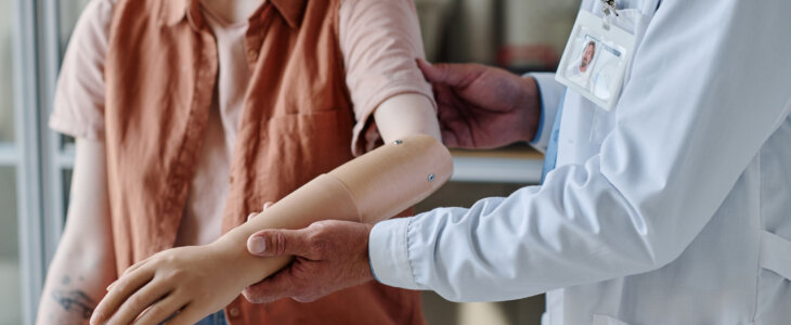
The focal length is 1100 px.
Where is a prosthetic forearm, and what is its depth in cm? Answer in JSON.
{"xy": [347, 196], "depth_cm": 119.2}
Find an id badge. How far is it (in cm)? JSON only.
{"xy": [596, 60], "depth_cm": 113.0}
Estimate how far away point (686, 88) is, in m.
0.988
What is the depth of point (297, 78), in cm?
129.7
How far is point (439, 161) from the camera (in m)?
1.252
